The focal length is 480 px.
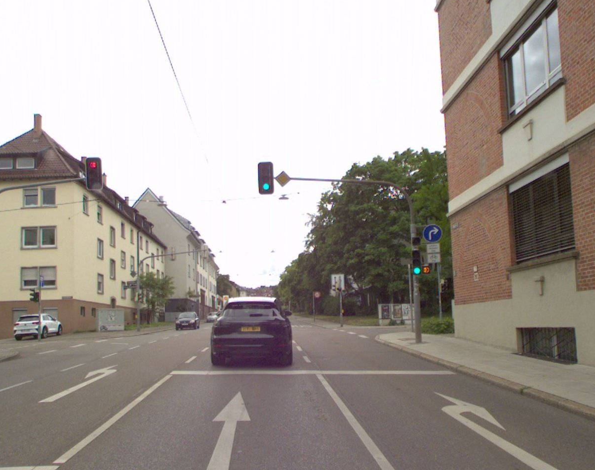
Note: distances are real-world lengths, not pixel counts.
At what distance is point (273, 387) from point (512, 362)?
552cm

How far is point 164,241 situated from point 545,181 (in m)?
58.1

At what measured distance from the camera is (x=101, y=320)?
110ft

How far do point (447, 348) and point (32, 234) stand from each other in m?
34.1

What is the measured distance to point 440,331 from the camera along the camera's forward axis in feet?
62.6

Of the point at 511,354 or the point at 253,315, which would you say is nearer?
the point at 253,315

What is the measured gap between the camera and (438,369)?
35.1 ft

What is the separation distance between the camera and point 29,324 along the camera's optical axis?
90.4 feet

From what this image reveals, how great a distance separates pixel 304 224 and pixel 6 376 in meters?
41.7

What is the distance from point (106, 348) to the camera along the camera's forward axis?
18.2 meters

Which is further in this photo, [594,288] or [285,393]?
[594,288]

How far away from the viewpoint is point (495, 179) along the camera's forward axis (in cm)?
1397

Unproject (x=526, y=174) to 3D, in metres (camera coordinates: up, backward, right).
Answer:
(1.40, -12.60, 5.58)

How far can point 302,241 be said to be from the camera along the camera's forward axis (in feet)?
199

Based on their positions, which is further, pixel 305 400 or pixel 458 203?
pixel 458 203

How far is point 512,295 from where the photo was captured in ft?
42.4

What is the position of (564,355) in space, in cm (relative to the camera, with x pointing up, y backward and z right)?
(-269, -1093, 587)

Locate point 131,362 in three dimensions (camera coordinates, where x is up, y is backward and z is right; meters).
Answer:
(-3.36, -12.24, -4.45)

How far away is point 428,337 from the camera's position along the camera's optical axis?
17192mm

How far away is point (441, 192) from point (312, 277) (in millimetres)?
30500

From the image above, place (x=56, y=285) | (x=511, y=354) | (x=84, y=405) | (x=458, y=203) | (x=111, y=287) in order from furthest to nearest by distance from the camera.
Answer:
1. (x=111, y=287)
2. (x=56, y=285)
3. (x=458, y=203)
4. (x=511, y=354)
5. (x=84, y=405)

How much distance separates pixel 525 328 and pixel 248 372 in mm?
7341

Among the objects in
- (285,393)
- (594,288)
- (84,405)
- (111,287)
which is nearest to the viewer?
(84,405)
